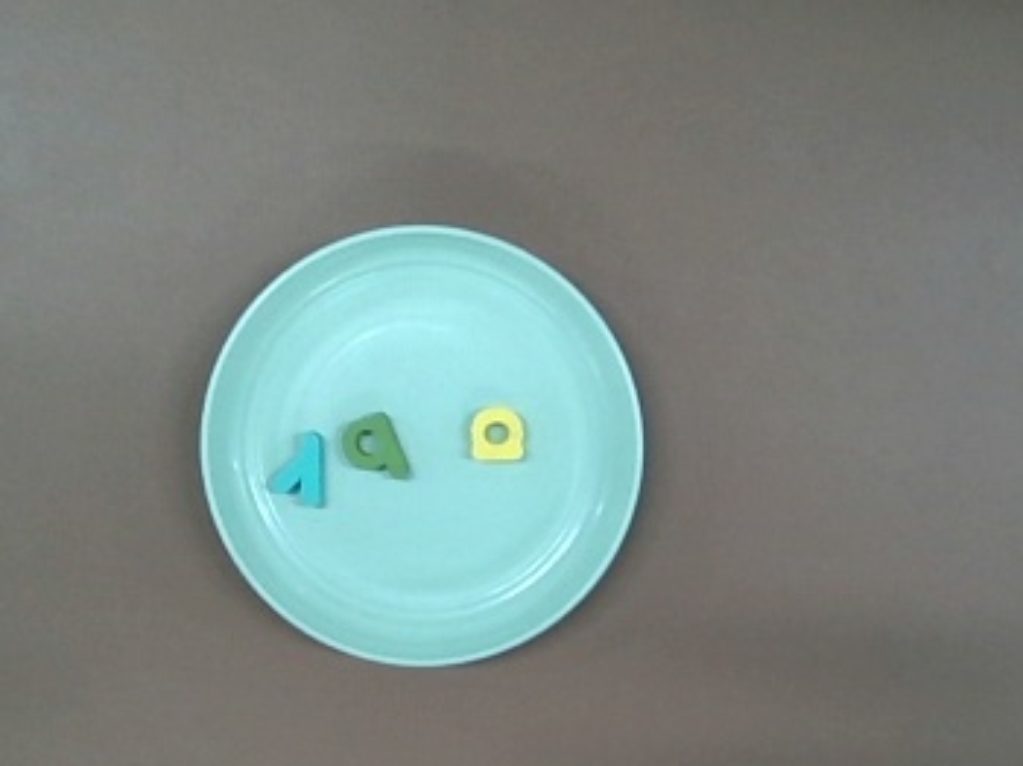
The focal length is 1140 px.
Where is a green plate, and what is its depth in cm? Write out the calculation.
Pixel: (422, 448)
Endpoints: (200, 445), (647, 445)
Apparent size = 647 − 200 = 447 px
Real size ≈ 20.1 cm
Distance = focal length × real size / apparent size = 1140 × 20.1 / 447 = 51.3 cm
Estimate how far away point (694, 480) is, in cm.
53.9
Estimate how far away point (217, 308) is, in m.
0.524
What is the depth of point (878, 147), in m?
0.516
